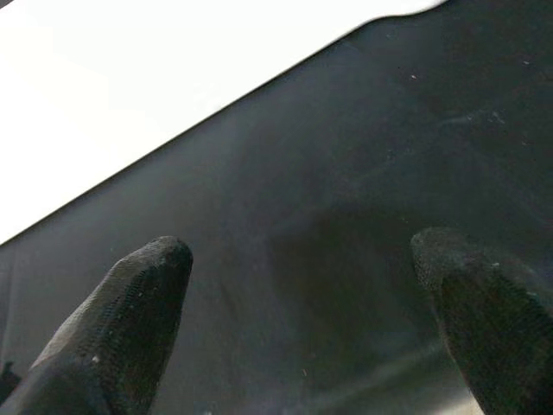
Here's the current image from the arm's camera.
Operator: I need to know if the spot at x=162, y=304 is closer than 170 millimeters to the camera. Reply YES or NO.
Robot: YES
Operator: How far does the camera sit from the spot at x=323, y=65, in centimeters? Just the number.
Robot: 24.7
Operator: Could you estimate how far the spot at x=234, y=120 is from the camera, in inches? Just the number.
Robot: 10.4
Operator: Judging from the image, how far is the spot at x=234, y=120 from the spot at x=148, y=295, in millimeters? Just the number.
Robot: 207
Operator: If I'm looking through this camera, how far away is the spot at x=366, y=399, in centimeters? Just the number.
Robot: 15.6
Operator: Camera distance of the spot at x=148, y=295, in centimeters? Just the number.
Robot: 7.3
